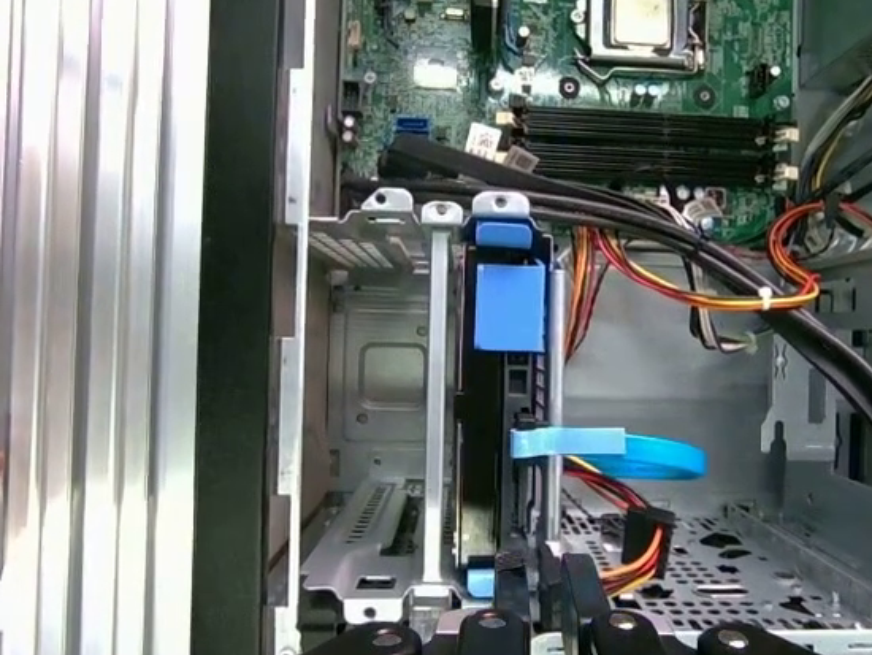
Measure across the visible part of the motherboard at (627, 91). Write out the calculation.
Physical size ≈ 24.5 cm
Endpoints: (341, 91), (791, 91)
Size in the image = 791 - 341 = 450 px
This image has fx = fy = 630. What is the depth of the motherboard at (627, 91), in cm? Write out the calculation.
Depth = focal length · physical size / size in the image = 630 · 24.5 / 450 = 34.3 cm
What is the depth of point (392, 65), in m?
0.328
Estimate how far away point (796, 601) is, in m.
0.235
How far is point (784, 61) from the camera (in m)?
0.347
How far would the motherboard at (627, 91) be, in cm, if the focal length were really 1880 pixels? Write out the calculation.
Depth = focal length · physical size / size in the image = 1880 · 24.5 / 450 = 102.4 cm
